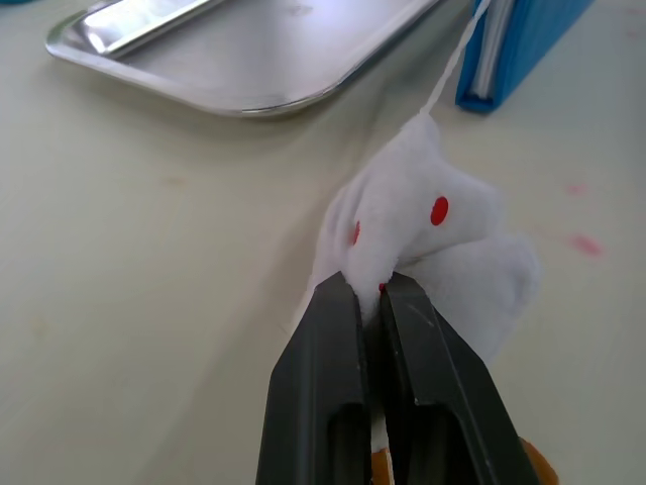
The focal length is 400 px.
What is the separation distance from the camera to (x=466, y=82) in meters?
0.190

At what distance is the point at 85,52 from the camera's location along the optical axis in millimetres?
259

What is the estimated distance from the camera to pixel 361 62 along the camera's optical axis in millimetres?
195

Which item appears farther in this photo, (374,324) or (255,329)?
(255,329)

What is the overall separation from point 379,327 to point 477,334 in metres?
0.033

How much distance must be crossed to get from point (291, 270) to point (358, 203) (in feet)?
0.168

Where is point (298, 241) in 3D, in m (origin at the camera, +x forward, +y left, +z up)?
(0.149, 0.010, 0.000)

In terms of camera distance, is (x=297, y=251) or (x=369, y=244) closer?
(x=369, y=244)

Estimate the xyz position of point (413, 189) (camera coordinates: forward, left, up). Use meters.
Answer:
(0.093, -0.021, 0.012)

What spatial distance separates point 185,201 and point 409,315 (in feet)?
0.417

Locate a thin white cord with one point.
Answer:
[451,63]

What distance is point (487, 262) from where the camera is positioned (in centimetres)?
10.0

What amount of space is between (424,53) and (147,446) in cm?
24.0

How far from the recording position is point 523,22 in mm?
170

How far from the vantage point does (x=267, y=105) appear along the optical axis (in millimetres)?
178

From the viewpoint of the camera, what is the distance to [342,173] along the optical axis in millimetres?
173

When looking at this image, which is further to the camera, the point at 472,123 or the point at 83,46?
the point at 83,46

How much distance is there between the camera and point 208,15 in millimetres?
321
